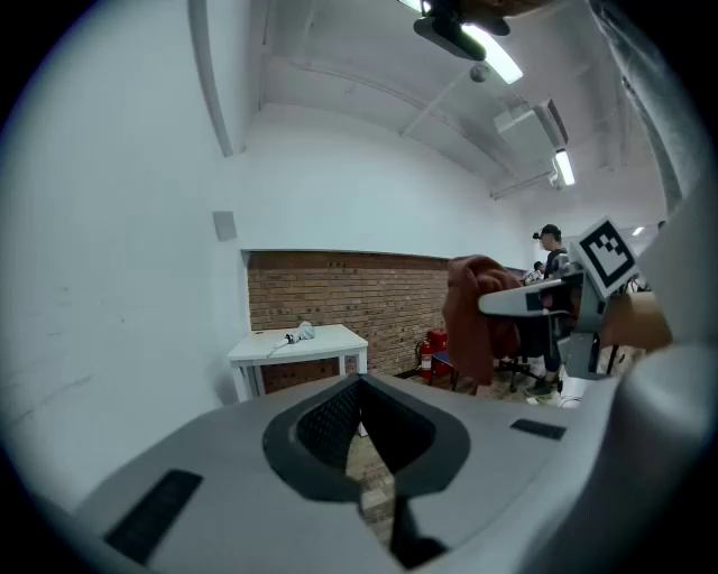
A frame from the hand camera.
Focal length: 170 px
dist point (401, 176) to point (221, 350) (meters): 2.5
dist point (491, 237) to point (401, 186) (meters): 2.2
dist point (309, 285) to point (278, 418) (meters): 1.5
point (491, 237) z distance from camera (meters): 2.7
